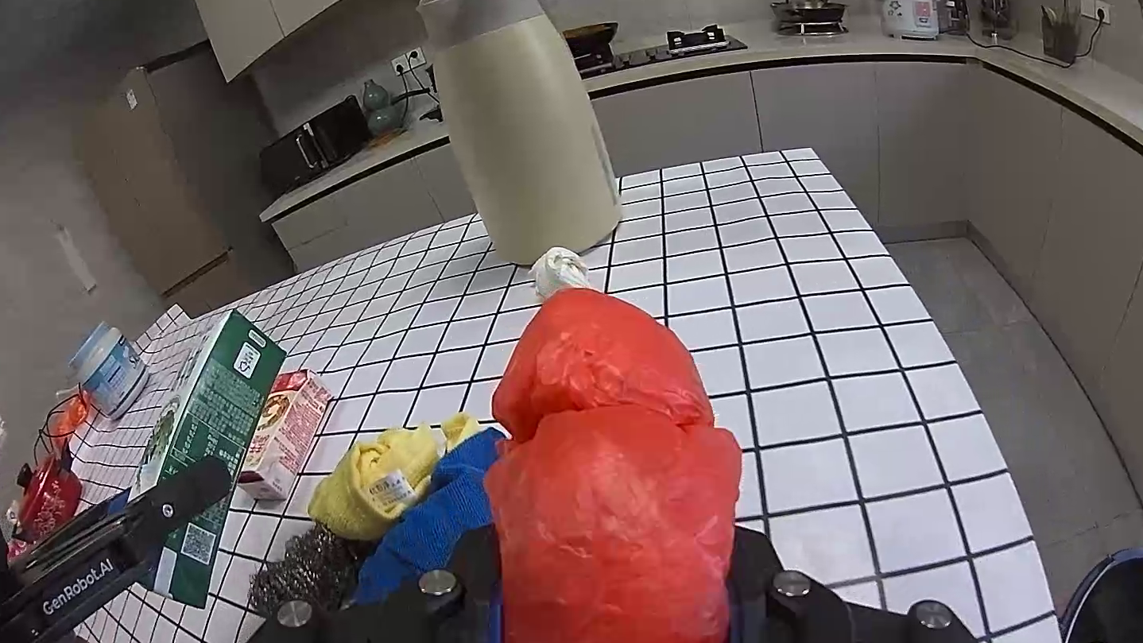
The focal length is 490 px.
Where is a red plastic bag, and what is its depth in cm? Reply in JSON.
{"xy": [611, 492], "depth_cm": 8.1}
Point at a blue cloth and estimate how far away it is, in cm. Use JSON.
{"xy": [416, 546], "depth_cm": 18.8}
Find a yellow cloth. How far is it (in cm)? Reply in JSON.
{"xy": [381, 478], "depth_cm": 20.9}
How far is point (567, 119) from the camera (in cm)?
35.6
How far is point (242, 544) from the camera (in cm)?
27.4
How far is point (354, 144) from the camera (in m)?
1.86
